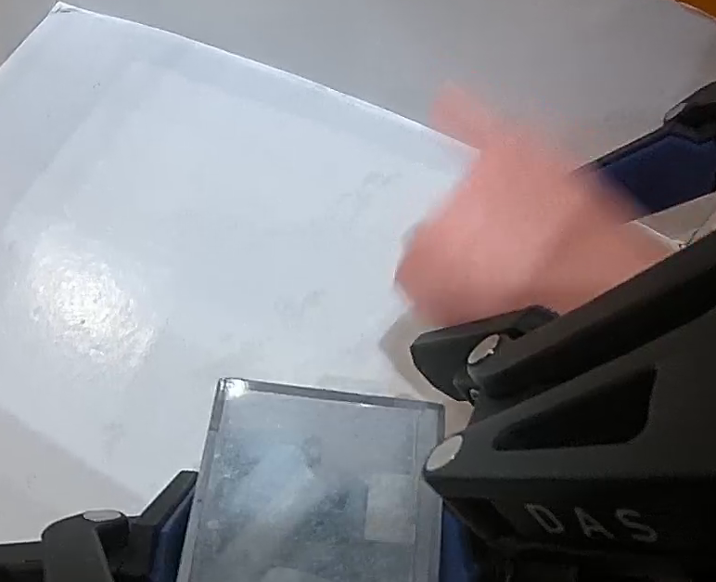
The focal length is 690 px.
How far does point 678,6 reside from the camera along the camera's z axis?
15.7 cm

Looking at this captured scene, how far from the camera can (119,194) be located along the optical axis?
0.783 feet

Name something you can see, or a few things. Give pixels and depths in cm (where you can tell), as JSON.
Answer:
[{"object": "white bin", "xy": [159, 223], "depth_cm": 23.4}, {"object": "pink bottle", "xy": [503, 232], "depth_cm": 13.7}, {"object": "clear plastic box", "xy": [308, 510]}]

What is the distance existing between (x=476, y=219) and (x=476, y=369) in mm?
38

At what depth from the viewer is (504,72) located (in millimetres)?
211

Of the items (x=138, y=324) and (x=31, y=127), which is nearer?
(x=138, y=324)

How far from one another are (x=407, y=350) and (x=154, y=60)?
15.8 centimetres

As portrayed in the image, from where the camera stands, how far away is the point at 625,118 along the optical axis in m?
0.20

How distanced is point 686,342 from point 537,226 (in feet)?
0.22

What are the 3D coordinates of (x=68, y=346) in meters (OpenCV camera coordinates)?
(-0.095, 0.018, 0.214)

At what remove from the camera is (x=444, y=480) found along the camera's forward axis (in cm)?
9.6

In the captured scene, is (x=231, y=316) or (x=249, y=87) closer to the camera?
(x=231, y=316)

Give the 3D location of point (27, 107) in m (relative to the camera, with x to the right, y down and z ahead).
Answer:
(-0.135, -0.077, 0.255)

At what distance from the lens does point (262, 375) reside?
21.3cm

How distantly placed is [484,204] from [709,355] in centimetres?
7.9

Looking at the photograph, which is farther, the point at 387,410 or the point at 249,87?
the point at 249,87

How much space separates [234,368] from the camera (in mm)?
214

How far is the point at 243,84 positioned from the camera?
0.26m
